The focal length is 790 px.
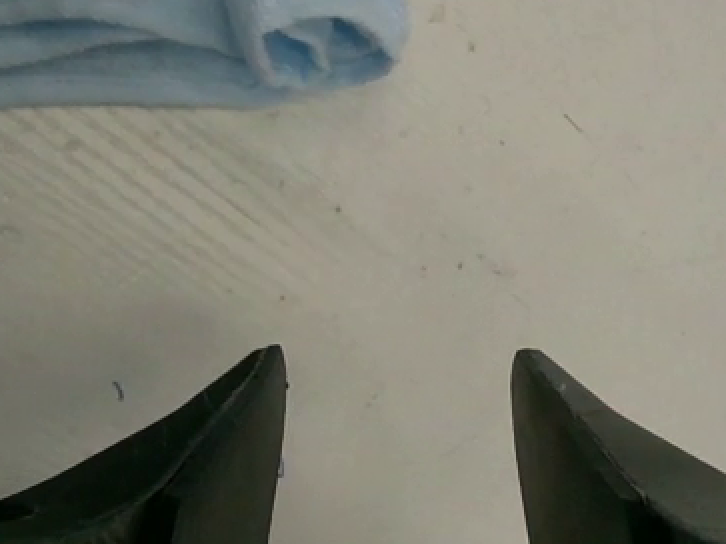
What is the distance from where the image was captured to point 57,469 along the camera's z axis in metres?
0.194

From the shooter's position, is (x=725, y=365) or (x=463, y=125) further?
(x=725, y=365)

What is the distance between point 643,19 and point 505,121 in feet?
0.245

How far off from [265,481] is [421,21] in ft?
0.512

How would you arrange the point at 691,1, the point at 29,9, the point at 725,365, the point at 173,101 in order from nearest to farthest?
the point at 29,9, the point at 173,101, the point at 691,1, the point at 725,365

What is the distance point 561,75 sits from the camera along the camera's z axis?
0.262 metres

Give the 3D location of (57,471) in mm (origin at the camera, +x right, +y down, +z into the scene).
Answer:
(-74, 48, 194)

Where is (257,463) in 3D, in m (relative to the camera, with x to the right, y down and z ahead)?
(-0.016, 0.029, 0.122)

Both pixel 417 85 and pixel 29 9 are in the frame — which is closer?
pixel 29 9

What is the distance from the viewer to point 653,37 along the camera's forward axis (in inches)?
11.07

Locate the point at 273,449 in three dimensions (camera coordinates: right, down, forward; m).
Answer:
(-0.016, 0.031, 0.138)

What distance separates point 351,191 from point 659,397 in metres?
0.152

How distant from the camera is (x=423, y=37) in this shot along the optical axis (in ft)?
0.772

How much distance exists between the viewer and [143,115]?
199 millimetres

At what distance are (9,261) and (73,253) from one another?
0.56 inches

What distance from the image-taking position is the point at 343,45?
0.209 m

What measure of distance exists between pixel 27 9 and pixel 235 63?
5.1 cm

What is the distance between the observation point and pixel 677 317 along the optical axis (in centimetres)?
29.7

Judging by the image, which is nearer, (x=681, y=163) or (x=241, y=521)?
(x=241, y=521)

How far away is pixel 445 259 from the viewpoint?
24.5 centimetres

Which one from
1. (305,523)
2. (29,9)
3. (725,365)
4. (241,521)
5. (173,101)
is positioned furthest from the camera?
(725,365)

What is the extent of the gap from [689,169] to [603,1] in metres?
0.074

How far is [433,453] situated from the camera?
0.247 metres
